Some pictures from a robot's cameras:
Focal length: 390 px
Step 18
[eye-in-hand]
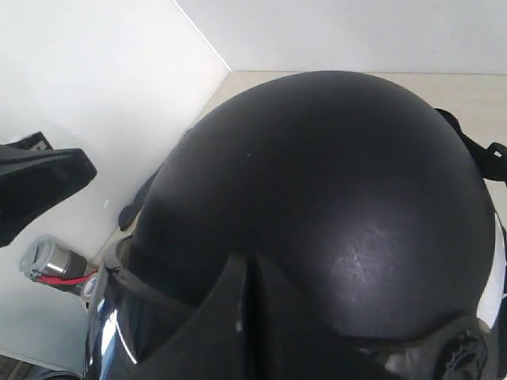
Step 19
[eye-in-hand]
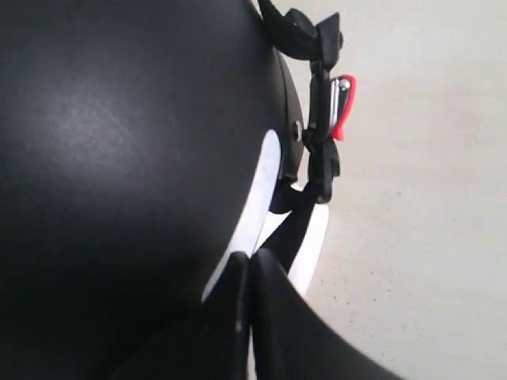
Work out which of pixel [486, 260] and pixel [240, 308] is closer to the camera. Pixel [240, 308] is closest.
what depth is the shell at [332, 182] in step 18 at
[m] About 0.152 m from the camera.
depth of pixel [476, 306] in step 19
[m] Looks like 0.353 m.
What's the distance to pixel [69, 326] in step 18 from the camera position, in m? Around 0.940 m.
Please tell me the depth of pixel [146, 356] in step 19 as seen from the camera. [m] Roughly 0.067 m from the viewpoint.
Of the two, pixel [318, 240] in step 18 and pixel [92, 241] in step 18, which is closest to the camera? It looks like pixel [318, 240] in step 18 is nearer.
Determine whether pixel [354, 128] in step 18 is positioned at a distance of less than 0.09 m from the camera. no
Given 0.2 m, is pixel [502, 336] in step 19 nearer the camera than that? no
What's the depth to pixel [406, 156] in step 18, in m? 0.163 m or so.
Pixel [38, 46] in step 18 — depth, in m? Looks like 0.772 m.
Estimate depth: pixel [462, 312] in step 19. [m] It's about 0.357 m away.
